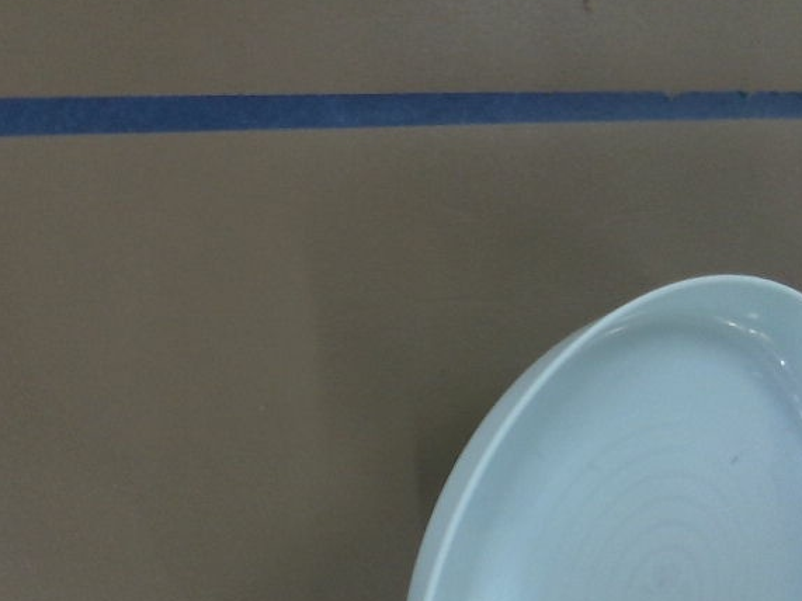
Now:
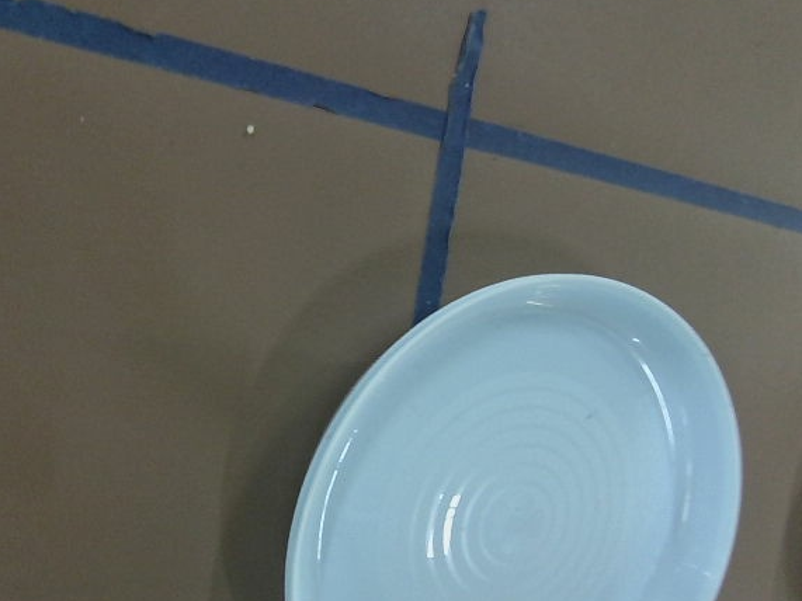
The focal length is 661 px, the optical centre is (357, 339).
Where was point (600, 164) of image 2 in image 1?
out of view
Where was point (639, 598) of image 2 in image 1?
out of view
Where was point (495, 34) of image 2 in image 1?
out of view
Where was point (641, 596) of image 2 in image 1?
out of view
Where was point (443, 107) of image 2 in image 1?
out of view
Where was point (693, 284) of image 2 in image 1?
out of view
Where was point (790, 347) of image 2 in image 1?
out of view
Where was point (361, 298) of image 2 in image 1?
out of view
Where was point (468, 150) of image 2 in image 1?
out of view
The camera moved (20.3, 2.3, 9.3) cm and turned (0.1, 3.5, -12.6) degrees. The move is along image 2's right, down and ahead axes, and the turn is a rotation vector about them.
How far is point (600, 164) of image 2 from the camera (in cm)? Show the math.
Same point in image 1: out of view, so can't triangulate
Estimated depth ≈ 24.6 cm
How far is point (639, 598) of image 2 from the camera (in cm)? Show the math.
Same point in image 1: out of view, so can't triangulate
Estimated depth ≈ 26.9 cm
